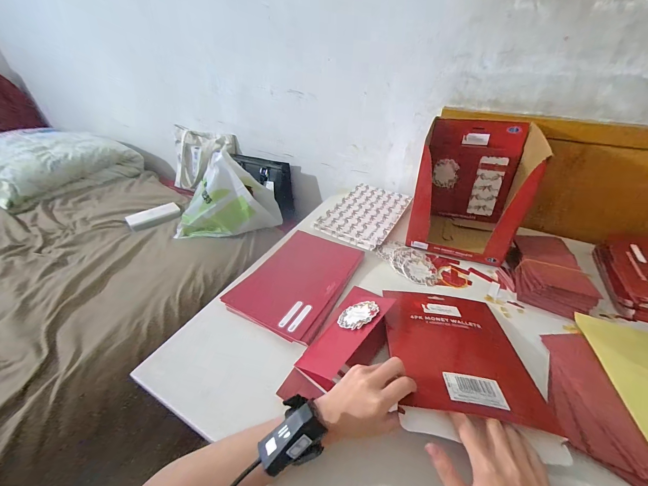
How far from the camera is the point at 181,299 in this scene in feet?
2.28

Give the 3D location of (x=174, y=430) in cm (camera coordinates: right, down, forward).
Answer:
(-32.5, 40.7, 60.6)

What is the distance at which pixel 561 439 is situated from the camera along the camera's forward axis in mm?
320

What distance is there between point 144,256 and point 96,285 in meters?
0.15

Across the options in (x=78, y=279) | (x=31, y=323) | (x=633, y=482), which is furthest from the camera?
(x=78, y=279)

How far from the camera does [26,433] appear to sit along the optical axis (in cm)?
46.9

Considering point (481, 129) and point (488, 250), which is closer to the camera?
point (488, 250)

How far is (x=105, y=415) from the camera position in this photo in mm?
545

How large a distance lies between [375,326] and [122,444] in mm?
570

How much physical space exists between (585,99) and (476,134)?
0.21 metres

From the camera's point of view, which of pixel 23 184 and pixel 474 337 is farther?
pixel 23 184

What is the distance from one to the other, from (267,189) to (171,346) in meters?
0.60

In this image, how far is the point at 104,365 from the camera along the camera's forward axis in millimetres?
562

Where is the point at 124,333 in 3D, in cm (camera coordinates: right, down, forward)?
(-43.9, 19.9, 61.6)

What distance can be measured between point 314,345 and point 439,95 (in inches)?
26.62

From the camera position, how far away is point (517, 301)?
1.754ft

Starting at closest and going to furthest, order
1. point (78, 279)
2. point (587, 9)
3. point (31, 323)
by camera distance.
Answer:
point (587, 9), point (31, 323), point (78, 279)

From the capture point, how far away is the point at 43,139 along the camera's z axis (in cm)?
116.5

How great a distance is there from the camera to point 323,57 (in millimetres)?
808

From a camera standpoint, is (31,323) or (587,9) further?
(31,323)

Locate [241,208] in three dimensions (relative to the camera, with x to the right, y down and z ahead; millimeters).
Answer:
(-251, -106, 849)

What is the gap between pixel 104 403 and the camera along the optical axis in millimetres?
546

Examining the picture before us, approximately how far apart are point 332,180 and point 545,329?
726 millimetres
